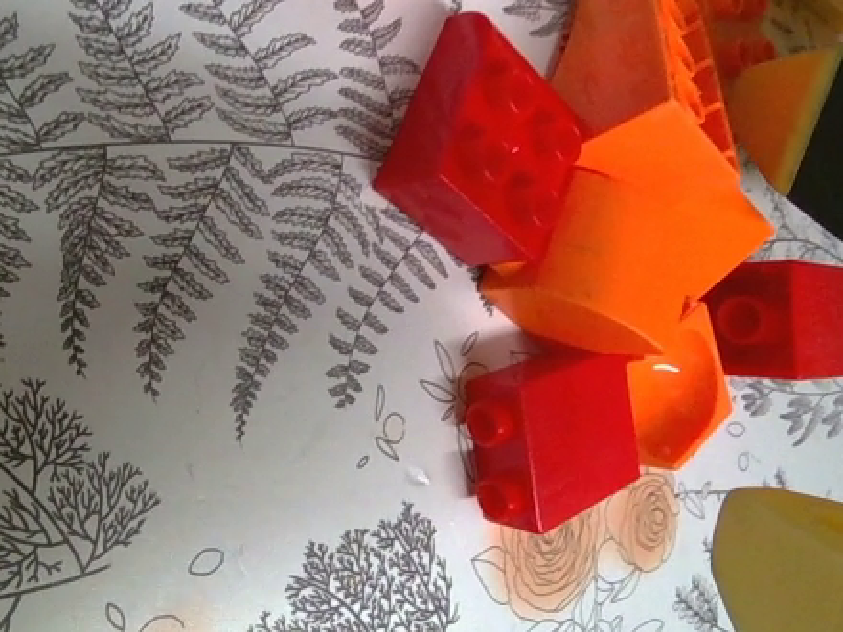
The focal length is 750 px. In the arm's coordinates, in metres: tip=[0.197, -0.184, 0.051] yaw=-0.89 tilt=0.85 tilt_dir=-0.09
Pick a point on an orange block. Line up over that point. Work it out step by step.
Orange block: at (638, 52)
Spot straight below the gripper: (202, 482)
Error right in the image ~ 0.091 m
Error up in the image ~ 0.086 m
Image right, in the arm's axes = (cos(yaw), sin(yaw)) = (cos(-0.89), sin(-0.89)) = (0.629, -0.777)
Image up, in the arm's axes = (-sin(yaw), cos(yaw)) = (0.777, 0.629)
Move = error right * image right + error up * image up = 0.091 * (0.629, -0.777) + 0.086 * (0.777, 0.629) = (0.124, -0.017) m
Goal = tip + move = (0.197, -0.184) + (0.124, -0.017) = (0.321, -0.201) m
Length of the move = sqrt(0.124**2 + (-0.017)**2) = 0.125 m
Already lined up (within 0.02 m)? 0.125 >= 0.02, so no
